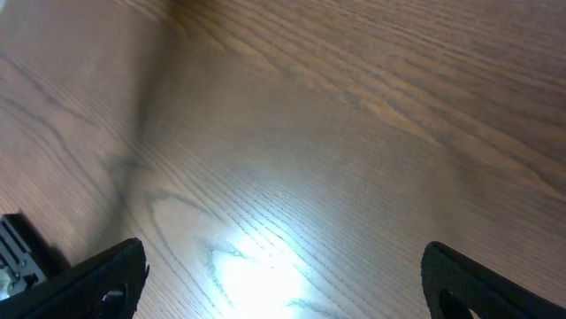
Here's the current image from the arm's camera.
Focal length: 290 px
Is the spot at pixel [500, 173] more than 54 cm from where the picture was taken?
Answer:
No.
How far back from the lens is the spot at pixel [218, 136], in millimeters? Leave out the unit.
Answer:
348
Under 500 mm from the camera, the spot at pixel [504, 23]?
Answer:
Yes.
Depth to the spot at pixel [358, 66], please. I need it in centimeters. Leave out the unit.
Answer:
29.6
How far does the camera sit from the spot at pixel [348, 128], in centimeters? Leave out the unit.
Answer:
29.2
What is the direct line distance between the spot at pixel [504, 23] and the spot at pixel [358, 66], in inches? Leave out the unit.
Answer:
5.1
